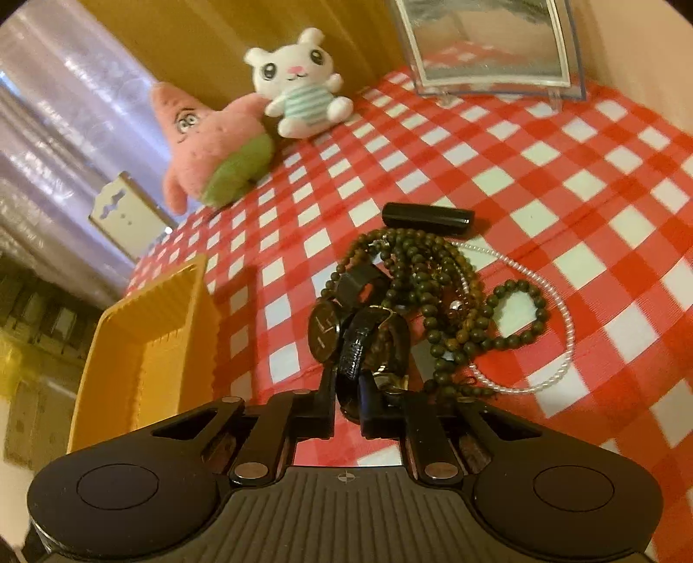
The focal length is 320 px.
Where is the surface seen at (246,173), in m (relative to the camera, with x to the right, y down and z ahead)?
(-0.154, -0.194, 0.460)

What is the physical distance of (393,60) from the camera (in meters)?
0.458

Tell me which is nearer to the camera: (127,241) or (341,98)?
(341,98)

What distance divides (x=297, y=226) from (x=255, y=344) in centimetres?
14.0

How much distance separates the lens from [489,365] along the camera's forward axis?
170 mm

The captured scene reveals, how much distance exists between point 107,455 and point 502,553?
7.7cm

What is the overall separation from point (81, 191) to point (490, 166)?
5.849 feet

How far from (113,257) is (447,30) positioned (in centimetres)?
189.4

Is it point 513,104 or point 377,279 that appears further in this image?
point 513,104

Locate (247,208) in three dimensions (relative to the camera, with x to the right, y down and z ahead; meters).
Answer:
(-0.147, -0.137, 0.458)

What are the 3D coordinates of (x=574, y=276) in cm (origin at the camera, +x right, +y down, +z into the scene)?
(14.0, -1.4, 16.3)

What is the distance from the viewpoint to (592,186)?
180mm

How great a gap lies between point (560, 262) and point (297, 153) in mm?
413

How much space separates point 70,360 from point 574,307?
90.42 inches

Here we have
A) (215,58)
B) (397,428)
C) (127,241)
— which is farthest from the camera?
(127,241)

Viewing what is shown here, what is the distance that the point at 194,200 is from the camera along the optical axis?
18.62 inches

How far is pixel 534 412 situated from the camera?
5.57 inches

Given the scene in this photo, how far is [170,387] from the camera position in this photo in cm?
31.6

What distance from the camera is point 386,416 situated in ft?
0.282

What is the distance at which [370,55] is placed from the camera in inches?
17.58

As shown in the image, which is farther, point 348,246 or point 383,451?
point 348,246

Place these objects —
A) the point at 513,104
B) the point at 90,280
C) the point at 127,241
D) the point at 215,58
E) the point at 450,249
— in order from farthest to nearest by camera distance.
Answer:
1. the point at 90,280
2. the point at 127,241
3. the point at 215,58
4. the point at 513,104
5. the point at 450,249

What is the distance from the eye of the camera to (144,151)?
116.7 cm
